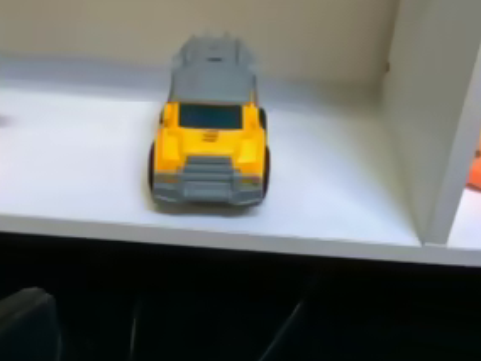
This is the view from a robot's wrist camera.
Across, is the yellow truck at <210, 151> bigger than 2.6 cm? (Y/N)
Y.

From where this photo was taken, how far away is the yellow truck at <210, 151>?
About 271 mm.

